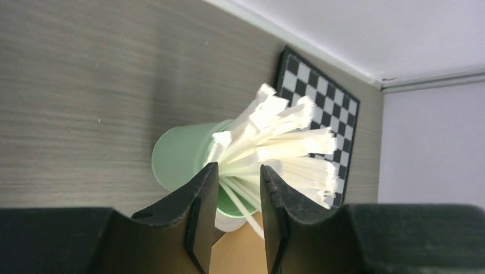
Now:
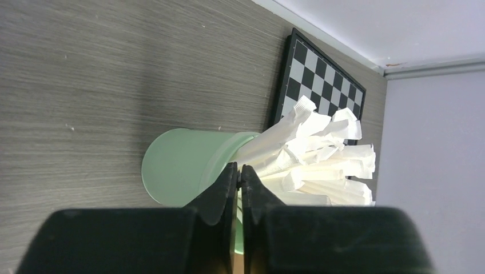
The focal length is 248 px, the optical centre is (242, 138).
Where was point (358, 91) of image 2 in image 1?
[352, 101]
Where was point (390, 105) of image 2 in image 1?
[388, 117]
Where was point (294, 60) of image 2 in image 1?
[286, 72]
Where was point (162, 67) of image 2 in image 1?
[171, 75]
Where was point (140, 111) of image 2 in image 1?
[152, 109]
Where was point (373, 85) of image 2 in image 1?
[369, 97]
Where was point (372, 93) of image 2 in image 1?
[368, 105]
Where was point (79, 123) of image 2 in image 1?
[104, 116]
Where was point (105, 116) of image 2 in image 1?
[124, 112]
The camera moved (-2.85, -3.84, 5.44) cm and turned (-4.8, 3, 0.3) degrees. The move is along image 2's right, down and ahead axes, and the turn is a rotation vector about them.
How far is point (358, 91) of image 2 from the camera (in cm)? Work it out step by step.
Match in image 1: (352, 101)
Lens distortion: small
Corrected for the turn = (352, 101) rotated by (4.8, -3, -0.3) degrees = (338, 80)
Shift in x = 338 - 358 = -20 px
Pixels from centre = 338 - 242 = 96 px
Depth = (focal length * move right - pixels from centre * move ahead) / shift = (248 * (-2.85) - 96 * 5.44) / (-20) = (-706.8 - 522.24) / (-20) = -1229.04 / (-20) = 61.5 cm
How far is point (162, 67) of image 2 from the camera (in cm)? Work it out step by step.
Match in image 1: (171, 75)
Lens distortion: small
Corrected for the turn = (171, 75) rotated by (4.8, -3, -0.3) degrees = (154, 51)
Shift in y = 51 - 67 = -16 px
Pixels from centre = 51 - 138 = -87 px
Depth = (focal length * move down - pixels from centre * move ahead) / shift = (248 * (-3.84) - (-87) * 5.44) / (-16) = (-952.32 - (-473.28)) / (-16) = -479.04 / (-16) = 29.9 cm
